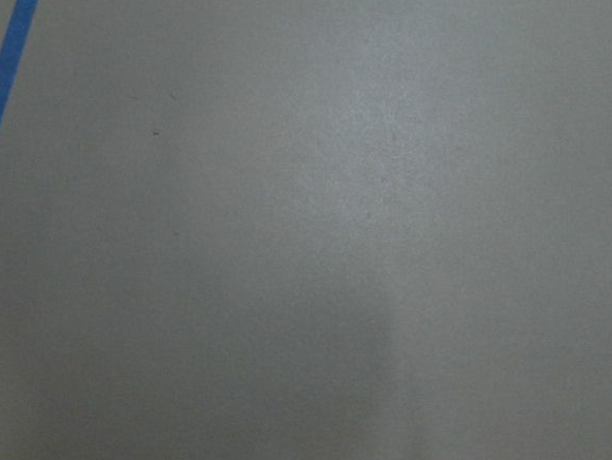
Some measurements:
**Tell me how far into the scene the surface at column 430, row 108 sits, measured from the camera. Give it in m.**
0.258

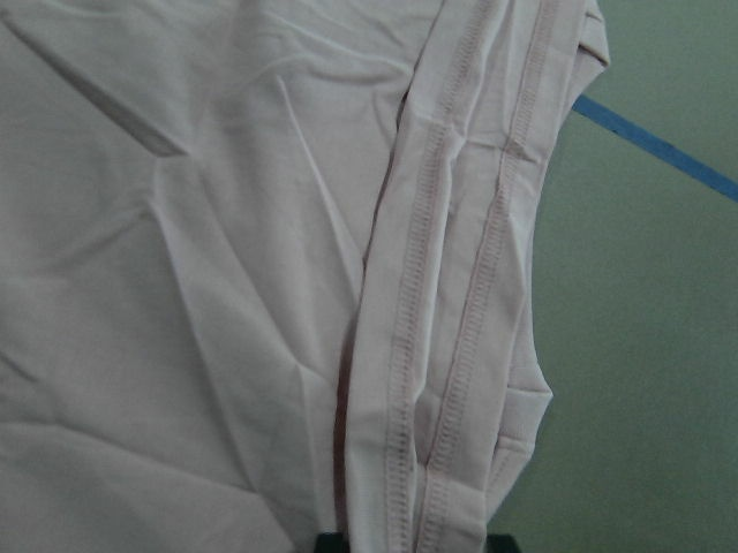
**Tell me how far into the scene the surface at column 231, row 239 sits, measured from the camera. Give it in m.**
0.171

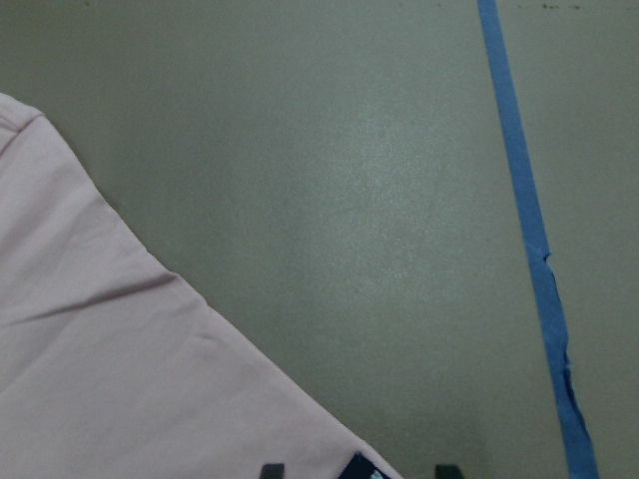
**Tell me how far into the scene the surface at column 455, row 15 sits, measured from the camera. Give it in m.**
0.246

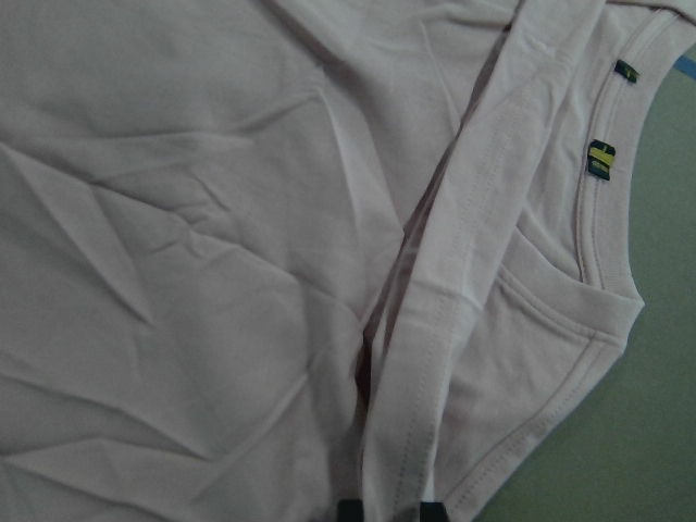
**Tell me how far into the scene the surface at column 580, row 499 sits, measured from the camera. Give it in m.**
0.183

